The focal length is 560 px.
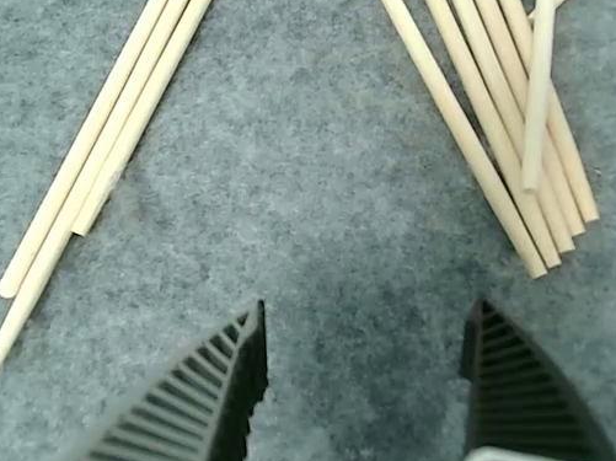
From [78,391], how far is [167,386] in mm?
65

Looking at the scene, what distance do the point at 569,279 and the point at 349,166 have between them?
0.217 ft

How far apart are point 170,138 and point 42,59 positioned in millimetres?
49

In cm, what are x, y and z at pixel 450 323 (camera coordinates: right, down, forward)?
(3.8, 2.5, 14.8)

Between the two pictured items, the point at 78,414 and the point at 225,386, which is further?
the point at 78,414

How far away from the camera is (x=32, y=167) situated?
0.165m

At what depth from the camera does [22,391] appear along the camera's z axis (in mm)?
153

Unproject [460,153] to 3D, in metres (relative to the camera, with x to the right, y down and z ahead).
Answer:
(0.043, -0.022, 0.157)

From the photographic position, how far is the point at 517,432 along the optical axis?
7.9cm

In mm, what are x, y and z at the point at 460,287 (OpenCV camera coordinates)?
(41, 15, 150)

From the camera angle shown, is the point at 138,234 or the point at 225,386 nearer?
the point at 225,386

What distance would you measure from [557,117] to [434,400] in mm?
84

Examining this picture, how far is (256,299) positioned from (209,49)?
77 millimetres

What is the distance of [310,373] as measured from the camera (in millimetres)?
149

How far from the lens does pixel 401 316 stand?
0.150m

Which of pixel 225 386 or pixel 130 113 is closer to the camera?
pixel 225 386

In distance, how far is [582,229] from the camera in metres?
0.149

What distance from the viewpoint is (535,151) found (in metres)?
0.152

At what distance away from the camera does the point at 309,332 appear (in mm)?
150

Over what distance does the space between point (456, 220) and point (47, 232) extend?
11.4 centimetres

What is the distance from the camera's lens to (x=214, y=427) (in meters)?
0.089
